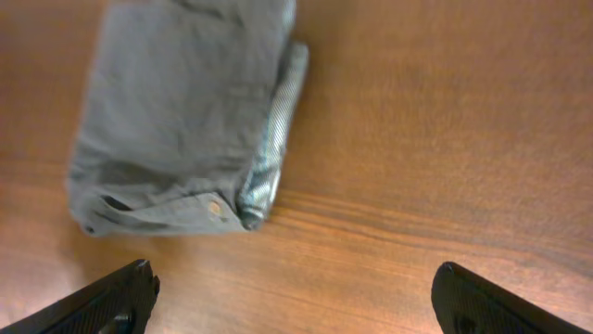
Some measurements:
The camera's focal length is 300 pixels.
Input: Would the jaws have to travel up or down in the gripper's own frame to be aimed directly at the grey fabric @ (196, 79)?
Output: up
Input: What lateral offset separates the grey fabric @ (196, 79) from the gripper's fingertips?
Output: 10.2 cm left
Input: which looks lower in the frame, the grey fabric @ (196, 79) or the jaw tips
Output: the jaw tips
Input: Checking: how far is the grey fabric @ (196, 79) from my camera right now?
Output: approx. 31.1 cm
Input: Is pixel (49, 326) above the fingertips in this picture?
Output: no
